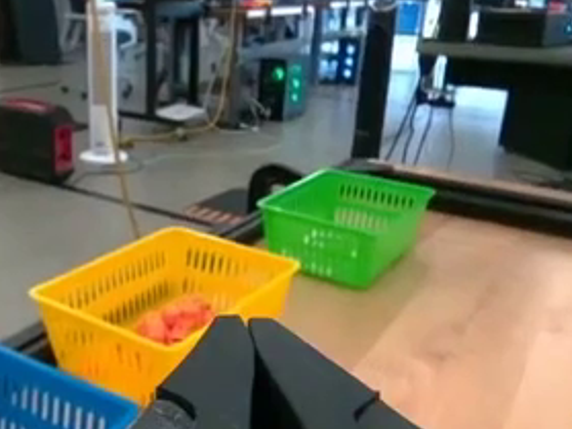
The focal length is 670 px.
(1) Checking: how far is the point at (107, 374) from my camera right now (meters)? Format: JSON
Solution: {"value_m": 0.38}
(2) Which of these two is further from the camera: the point at (515, 226), the point at (109, 216)? Format: JSON
Solution: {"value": "point at (109, 216)"}
(3) Depth order question: does the point at (228, 17) come after the point at (183, 388) going away from the camera? Format: JSON
Solution: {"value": true}
(4) What distance is the point at (66, 241) from the camera at (meters)? Format: JSON
Solution: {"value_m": 2.61}
(5) Estimate how far from the lens the point at (89, 171) is. [meters] Format: JSON
Solution: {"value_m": 3.52}
(6) Distance from the point at (228, 17) to the point at (66, 241) (meters)? Format: JSON
Solution: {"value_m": 2.16}
